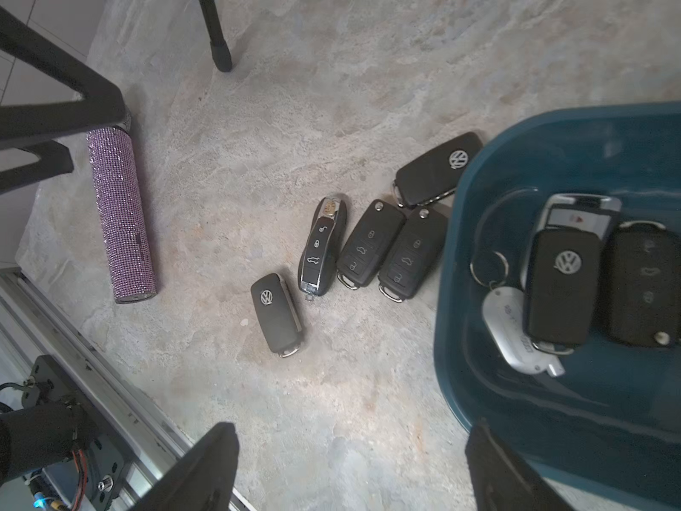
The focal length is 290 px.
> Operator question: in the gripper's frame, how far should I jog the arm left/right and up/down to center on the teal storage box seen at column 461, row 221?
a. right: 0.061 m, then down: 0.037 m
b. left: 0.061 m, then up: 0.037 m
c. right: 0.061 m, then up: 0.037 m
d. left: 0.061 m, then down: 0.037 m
c
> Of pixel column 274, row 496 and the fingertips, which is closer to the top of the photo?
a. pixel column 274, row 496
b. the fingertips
b
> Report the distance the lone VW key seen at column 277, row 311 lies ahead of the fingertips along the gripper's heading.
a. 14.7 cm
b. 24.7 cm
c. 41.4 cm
a
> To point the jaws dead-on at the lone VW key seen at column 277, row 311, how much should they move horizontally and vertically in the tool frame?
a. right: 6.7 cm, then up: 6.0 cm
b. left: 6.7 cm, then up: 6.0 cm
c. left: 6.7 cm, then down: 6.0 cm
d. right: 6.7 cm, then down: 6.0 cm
c
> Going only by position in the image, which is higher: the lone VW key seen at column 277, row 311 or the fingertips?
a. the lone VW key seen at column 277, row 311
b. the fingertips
a
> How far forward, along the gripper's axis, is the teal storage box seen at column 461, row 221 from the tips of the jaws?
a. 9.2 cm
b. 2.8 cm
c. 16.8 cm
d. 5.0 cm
a
